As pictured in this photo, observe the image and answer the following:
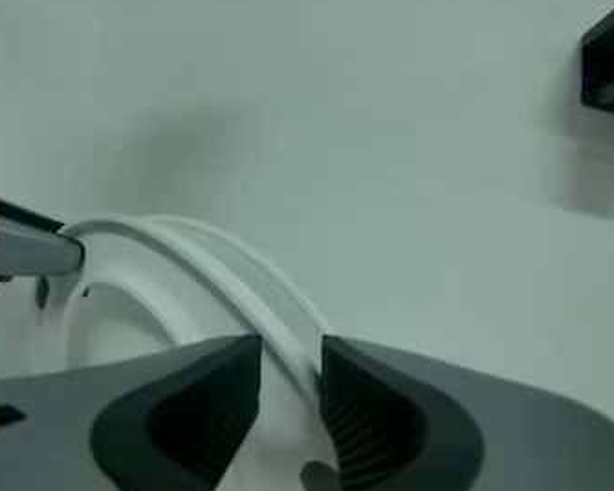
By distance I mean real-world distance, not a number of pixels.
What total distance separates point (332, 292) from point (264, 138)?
27.6 centimetres

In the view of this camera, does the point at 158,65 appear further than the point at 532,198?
Yes

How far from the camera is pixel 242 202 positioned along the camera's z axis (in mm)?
473

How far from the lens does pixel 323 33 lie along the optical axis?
0.338 metres

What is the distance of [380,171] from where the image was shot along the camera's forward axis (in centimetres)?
37.2

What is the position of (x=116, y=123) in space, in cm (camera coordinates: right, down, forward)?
(-48.0, -29.2, 56.0)

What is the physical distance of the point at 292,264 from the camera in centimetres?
46.8

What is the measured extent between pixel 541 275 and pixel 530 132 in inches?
7.70

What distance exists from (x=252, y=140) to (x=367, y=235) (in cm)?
24.5

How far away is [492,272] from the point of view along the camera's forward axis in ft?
1.151

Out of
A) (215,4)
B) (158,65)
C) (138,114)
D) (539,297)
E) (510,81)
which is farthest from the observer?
(138,114)

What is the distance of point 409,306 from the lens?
410mm

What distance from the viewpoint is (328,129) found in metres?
0.381

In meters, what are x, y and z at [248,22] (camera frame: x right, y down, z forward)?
(-0.100, -0.376, 0.371)

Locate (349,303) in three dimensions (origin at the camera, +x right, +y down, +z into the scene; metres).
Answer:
(0.068, 0.094, 0.446)

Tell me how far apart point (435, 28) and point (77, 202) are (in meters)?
0.902

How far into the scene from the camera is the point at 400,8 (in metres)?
0.289

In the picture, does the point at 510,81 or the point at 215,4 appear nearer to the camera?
the point at 510,81

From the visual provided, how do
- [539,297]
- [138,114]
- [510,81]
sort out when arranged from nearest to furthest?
[510,81], [539,297], [138,114]

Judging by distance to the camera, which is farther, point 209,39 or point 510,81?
point 209,39

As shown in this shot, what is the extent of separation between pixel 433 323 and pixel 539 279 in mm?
166

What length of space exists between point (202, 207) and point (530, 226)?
1.790 ft

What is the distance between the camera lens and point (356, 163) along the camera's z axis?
1.250 feet
